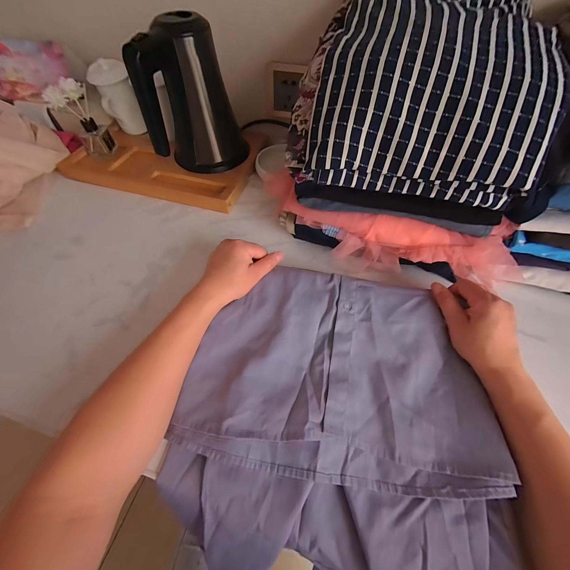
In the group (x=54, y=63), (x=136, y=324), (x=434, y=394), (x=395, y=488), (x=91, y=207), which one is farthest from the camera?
(x=54, y=63)

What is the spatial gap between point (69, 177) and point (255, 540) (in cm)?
63.6

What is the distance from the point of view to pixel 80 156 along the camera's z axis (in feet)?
1.66

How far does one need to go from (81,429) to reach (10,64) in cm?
79.7

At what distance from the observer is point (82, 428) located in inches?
8.59

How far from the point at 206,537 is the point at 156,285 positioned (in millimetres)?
301

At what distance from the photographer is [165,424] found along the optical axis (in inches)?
10.44

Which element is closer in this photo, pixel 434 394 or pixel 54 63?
pixel 434 394

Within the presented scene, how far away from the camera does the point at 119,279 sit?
1.231ft

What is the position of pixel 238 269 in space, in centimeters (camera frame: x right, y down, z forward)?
(-5.8, -2.0, 31.6)

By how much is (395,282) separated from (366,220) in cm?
12.0

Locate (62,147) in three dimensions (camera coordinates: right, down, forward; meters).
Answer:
(-0.470, -0.289, 0.527)

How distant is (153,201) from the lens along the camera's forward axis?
0.48 m

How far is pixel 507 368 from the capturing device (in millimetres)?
261

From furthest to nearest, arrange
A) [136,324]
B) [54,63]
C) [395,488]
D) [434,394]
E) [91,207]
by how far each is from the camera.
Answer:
[54,63] → [91,207] → [136,324] → [434,394] → [395,488]

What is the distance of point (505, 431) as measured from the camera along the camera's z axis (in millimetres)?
255

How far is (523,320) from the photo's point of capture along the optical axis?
35.1 centimetres

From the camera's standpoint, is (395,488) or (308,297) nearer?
(395,488)

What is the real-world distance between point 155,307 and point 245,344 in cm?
15.4

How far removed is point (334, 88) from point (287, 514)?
0.39m

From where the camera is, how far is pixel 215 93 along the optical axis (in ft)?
1.42

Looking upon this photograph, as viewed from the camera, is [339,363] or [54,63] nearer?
[339,363]

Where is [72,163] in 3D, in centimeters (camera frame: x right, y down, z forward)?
(-41.8, -23.9, 49.1)
